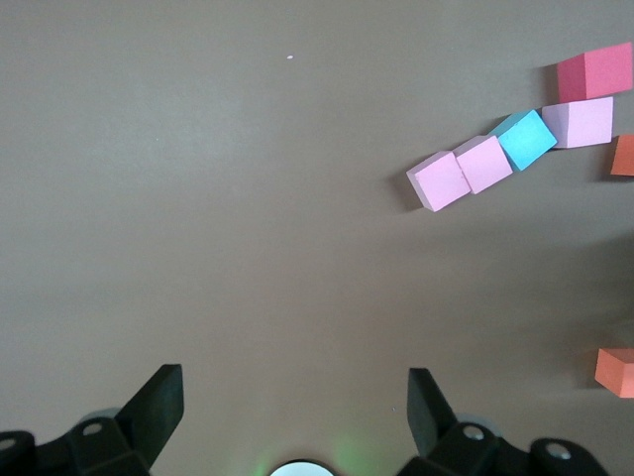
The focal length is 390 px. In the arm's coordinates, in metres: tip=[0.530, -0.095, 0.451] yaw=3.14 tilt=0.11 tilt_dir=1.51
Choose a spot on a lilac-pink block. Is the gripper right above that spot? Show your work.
Lilac-pink block: pixel (439, 182)
Going straight down, the gripper lands at: (315, 223)
Error right in the picture ≈ 0.177 m
Error up in the picture ≈ 0.063 m
Picture right, in the arm's axes = (cos(yaw), sin(yaw)) = (cos(3.14), sin(3.14)) = (-1.000, 0.002)
Picture up, in the arm's axes = (-sin(yaw), cos(yaw)) = (-0.002, -1.000)
Move = error right * picture right + error up * picture up = 0.177 * (-1.000, 0.002) + 0.063 * (-0.002, -1.000) = (-0.177, -0.063) m
New position = tip + move = (0.530, -0.095) + (-0.177, -0.063) = (0.353, -0.158) m
Length of the move = sqrt((-0.177)^2 + (-0.063)^2) = 0.188 m
Lined up (within 0.02 m)? 0.188 >= 0.02, so no
